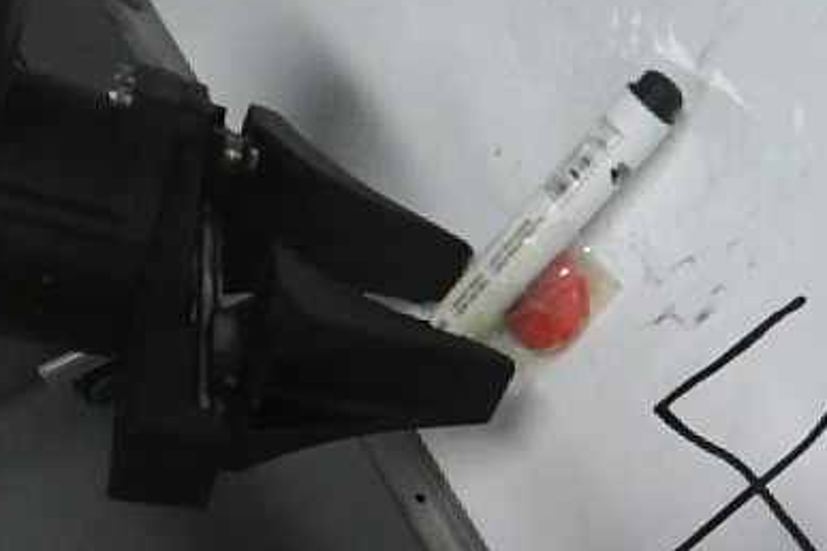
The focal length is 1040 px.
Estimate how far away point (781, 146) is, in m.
0.261
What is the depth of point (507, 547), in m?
0.314
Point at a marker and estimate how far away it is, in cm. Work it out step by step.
Position in the image: (625, 137)
Endpoints: (538, 190), (581, 228)
Size in pixels = √((581 − 538)² + (228 − 190)²) = 57 px
Physical size ≈ 1.5 cm
Depth = focal length × physical size / size in pixels = 1040 × 1.5 / 57 = 27.4 cm
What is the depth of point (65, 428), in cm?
136.0
